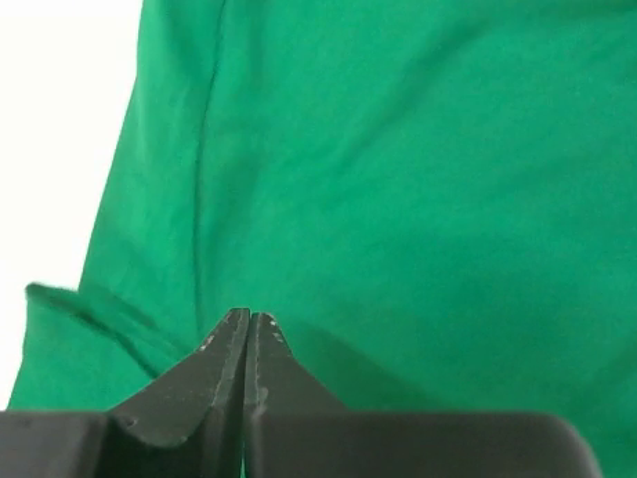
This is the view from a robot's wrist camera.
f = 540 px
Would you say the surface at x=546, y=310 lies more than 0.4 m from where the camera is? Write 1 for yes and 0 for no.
0
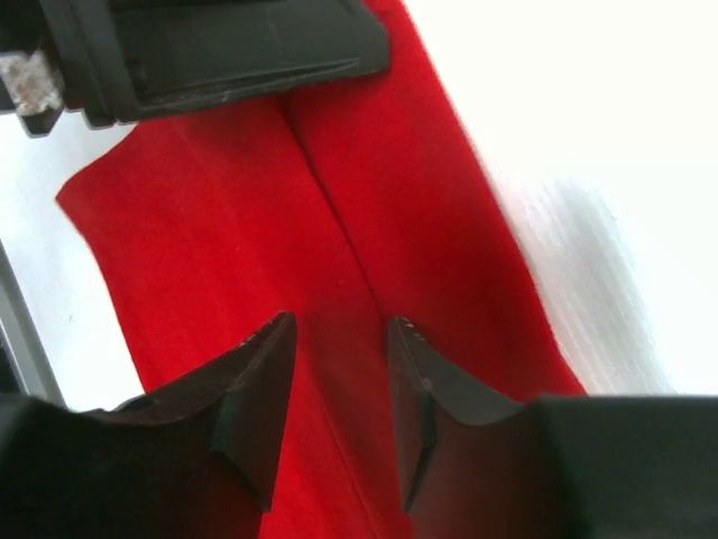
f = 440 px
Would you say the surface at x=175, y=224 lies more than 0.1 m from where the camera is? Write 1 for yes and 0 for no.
1
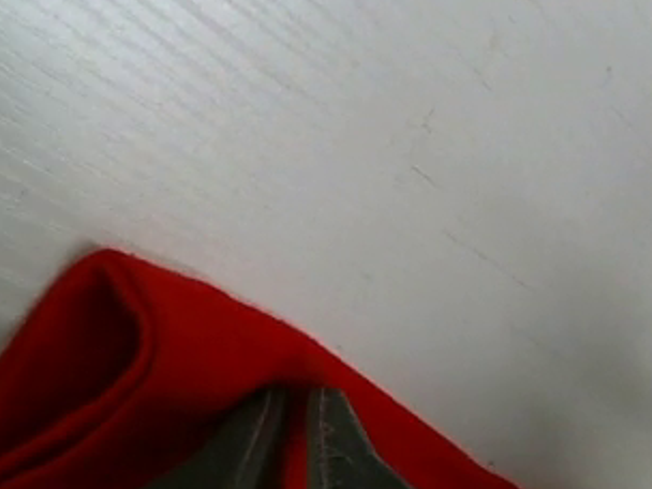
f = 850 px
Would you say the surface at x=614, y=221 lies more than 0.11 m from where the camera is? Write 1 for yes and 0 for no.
1
